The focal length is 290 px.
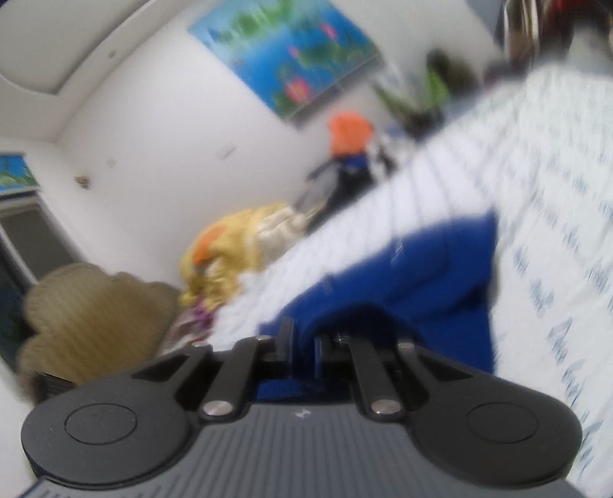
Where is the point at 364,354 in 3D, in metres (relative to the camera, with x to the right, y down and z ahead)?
(0.019, 0.030, 0.082)

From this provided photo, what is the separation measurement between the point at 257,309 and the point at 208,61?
2367mm

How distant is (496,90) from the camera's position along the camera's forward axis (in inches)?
23.80

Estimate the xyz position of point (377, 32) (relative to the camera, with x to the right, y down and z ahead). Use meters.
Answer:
(0.715, -2.150, 2.064)

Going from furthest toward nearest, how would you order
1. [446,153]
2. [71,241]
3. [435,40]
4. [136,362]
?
[435,40] > [71,241] > [136,362] > [446,153]

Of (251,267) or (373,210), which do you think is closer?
(373,210)

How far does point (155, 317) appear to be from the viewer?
175.8 centimetres

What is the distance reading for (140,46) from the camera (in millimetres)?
1872

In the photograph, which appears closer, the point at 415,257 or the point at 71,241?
the point at 415,257

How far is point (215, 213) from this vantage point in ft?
7.767

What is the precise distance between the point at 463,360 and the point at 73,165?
3.241 m

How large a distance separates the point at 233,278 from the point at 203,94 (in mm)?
1881

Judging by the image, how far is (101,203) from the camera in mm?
2211

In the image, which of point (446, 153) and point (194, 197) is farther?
point (194, 197)

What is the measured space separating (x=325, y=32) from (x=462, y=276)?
2701mm

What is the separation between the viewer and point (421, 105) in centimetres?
201.9

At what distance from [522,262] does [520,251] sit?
1.8cm

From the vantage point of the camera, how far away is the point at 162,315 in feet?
6.044

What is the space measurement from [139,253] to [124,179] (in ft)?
2.306

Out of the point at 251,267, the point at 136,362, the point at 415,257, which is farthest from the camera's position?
the point at 136,362

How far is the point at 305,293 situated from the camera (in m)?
0.623

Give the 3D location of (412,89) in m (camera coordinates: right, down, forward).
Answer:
(0.938, -1.432, 2.040)

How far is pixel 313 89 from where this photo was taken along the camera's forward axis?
218.3 cm
